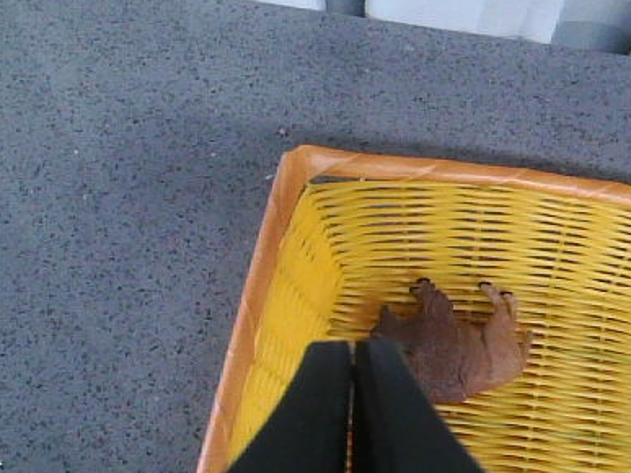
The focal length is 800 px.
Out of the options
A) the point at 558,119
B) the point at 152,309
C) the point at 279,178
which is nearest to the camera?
the point at 279,178

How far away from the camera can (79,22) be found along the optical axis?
531 millimetres

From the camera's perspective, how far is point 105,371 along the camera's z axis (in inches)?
16.96

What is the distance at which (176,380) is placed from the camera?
1.404 ft

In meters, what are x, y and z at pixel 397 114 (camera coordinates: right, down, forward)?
(0.051, -0.077, 0.501)

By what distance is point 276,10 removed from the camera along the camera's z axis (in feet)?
1.760

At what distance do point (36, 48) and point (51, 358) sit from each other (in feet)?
0.682

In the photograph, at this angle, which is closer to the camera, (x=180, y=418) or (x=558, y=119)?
(x=180, y=418)

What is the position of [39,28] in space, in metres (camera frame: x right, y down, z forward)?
(-0.178, -0.135, 0.528)

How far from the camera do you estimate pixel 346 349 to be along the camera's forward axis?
0.109 m

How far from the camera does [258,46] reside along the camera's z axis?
52.3cm

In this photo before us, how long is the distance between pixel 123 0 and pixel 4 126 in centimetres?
11.7

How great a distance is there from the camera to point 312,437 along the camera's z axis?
85mm

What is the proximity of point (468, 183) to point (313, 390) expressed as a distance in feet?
1.066

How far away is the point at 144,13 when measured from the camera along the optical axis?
0.534 meters

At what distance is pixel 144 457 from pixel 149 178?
16.0 centimetres

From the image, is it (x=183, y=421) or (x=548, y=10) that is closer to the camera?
(x=183, y=421)

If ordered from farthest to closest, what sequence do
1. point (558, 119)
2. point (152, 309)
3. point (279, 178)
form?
point (558, 119) > point (152, 309) > point (279, 178)

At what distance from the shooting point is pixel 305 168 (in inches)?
16.09

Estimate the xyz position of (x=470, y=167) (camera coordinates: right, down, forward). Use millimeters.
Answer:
(80, -36, 409)

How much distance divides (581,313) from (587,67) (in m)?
0.178

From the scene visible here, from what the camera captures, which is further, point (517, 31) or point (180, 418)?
point (517, 31)

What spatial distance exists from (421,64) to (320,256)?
16.9 centimetres
